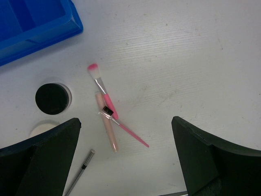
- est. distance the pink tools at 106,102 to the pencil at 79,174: 17.5 cm.
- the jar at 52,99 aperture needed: 6.5 cm.
